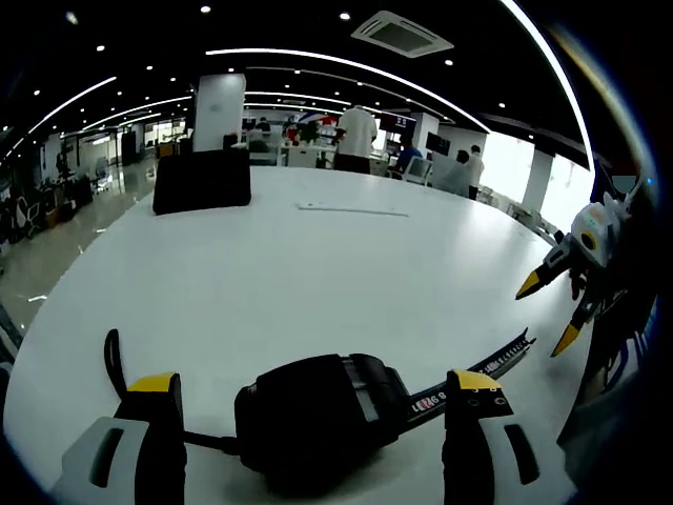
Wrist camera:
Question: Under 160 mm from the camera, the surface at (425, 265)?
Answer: no

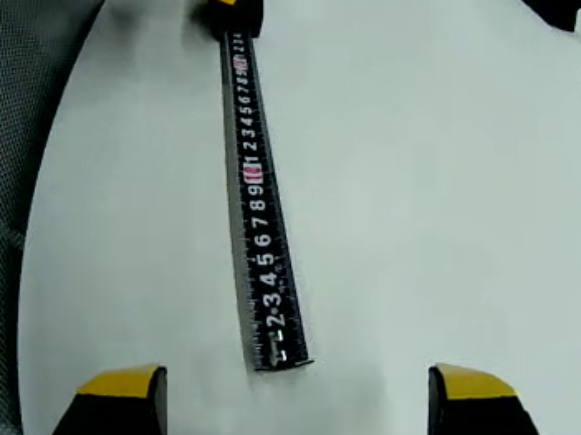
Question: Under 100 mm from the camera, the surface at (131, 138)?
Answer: no

